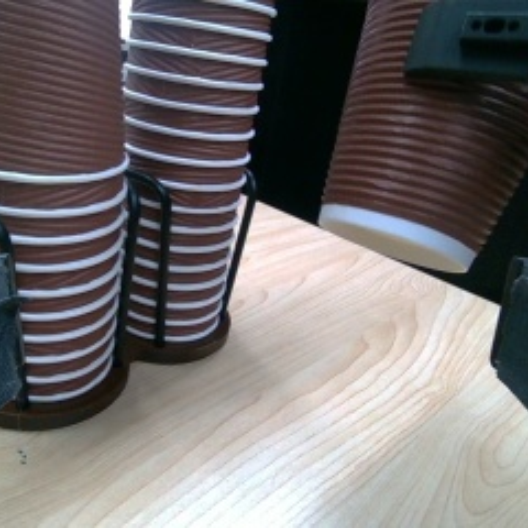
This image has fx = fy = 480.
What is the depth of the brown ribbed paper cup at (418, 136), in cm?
16.9
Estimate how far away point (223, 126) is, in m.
0.284
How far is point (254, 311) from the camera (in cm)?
42.0
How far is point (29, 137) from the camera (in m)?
0.202
